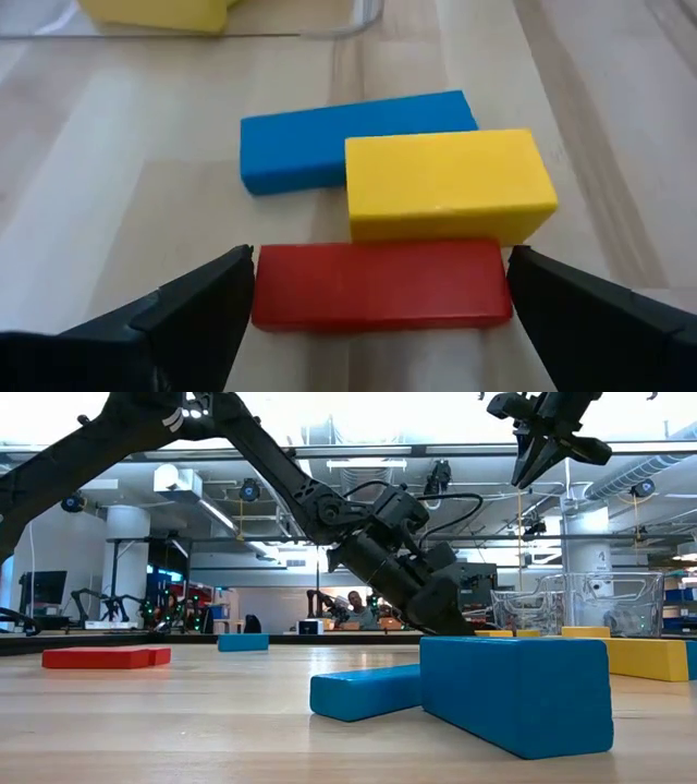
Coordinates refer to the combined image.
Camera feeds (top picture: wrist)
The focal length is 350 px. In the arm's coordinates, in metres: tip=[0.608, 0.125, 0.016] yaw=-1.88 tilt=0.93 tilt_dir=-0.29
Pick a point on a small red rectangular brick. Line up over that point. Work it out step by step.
Small red rectangular brick: pixel (380, 286)
Going straight down, the gripper lands at: (384, 261)
Error right in the picture ~ -0.001 m
Error up in the picture ~ -0.009 m
Picture right, in the arm's axes = (cos(yaw), sin(yaw)) = (cos(-1.88), sin(-1.88)) = (-0.304, -0.953)
Picture up, in the arm's axes = (-sin(yaw), cos(yaw)) = (0.953, -0.304)
Move = error right * picture right + error up * picture up = -0.001 * (-0.304, -0.953) + (-0.009) * (0.953, -0.304) = (-0.008, 0.004) m
Goal = tip + move = (0.608, 0.125) + (-0.008, 0.004) = (0.600, 0.129) m
Distance to move = sqrt((-0.008)**2 + 0.004**2) = 0.009 m
Lined up already (within 0.02 m)? 0.009 < 0.02, so yes
